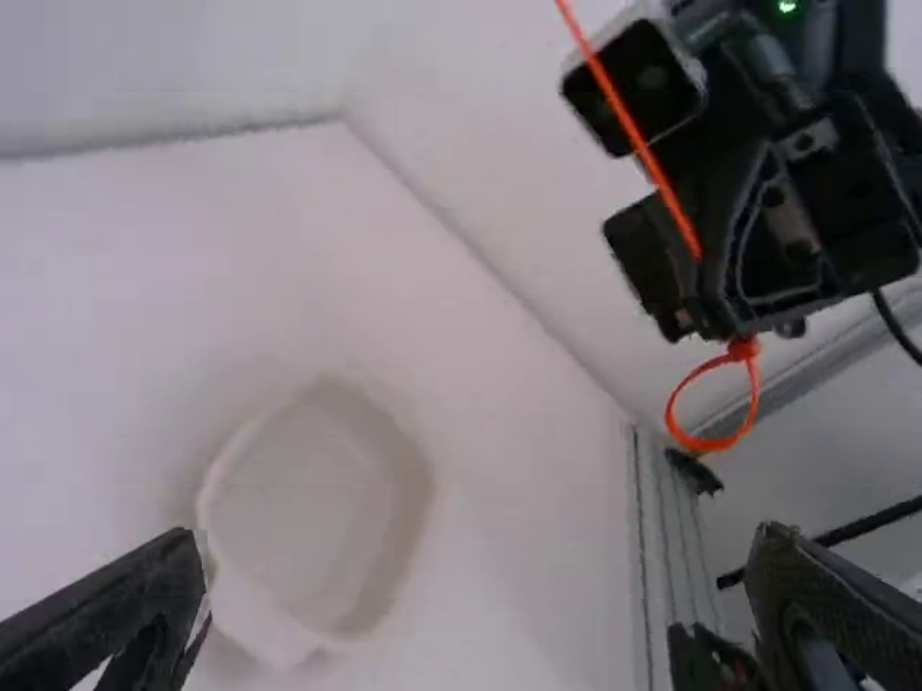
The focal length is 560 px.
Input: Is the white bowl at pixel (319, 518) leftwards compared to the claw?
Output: Yep
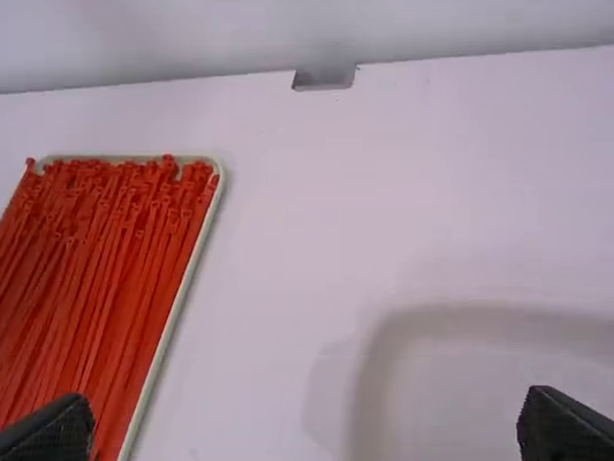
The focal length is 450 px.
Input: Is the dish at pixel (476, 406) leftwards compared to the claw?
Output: Nope
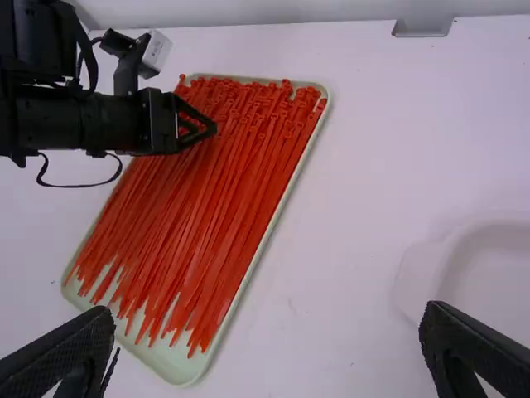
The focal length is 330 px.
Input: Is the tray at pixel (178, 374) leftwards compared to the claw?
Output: Yep
